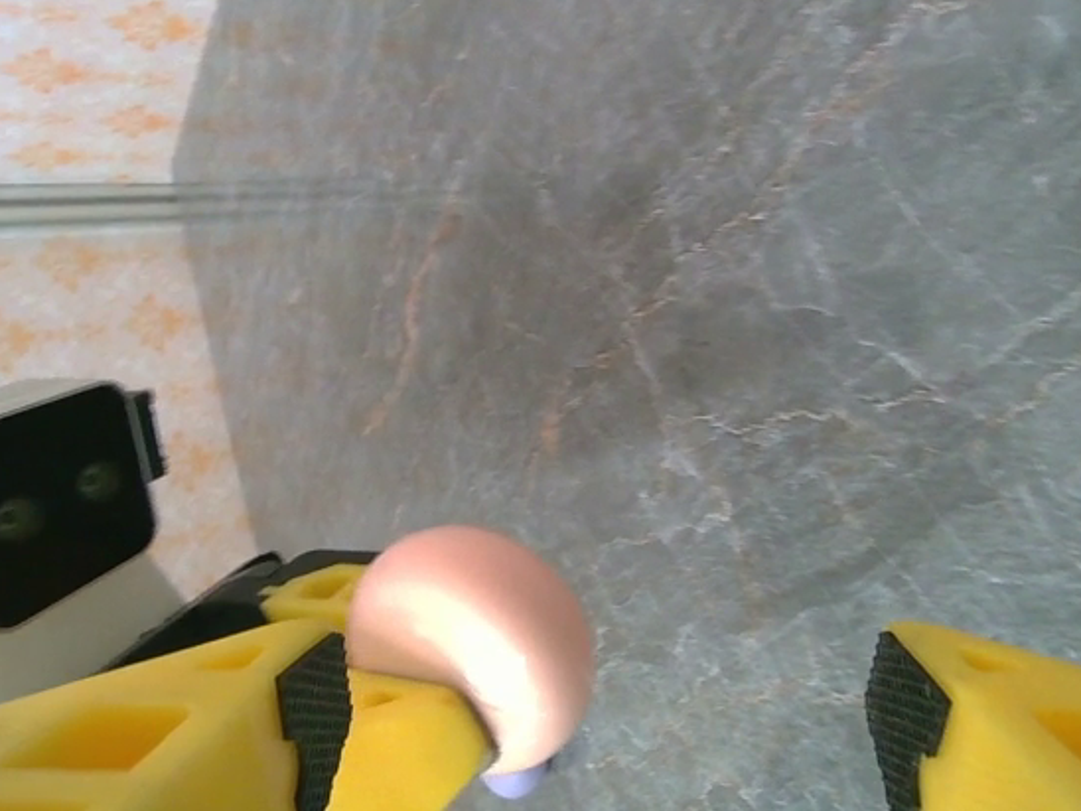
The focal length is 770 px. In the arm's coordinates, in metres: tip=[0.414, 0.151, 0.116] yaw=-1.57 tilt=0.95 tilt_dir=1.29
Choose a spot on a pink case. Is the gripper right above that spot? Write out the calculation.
Pink case: pixel (478, 646)
Going straight down, the gripper lands at: (1006, 481)
Error right in the image ≈ -0.041 m
Error up in the image ≈ -0.021 m
Image right, in the arm's axes = (cos(yaw), sin(yaw)) = (cos(-1.57), sin(-1.57)) = (0.001, -1.000)
Image up, in the arm's axes = (-sin(yaw), cos(yaw)) = (1.000, 0.001)
Move = error right × image right + error up × image up = -0.041 × (0.001, -1.000) + (-0.021) × (1.000, 0.001) = (-0.021, 0.041) m
Goal = tip + move = (0.414, 0.151) + (-0.021, 0.041) = (0.393, 0.192) m
Length of the move = √((-0.021)² + 0.041²) = 0.046 m
Lined up (within 0.02 m)? 0.046 ≥ 0.02, so no
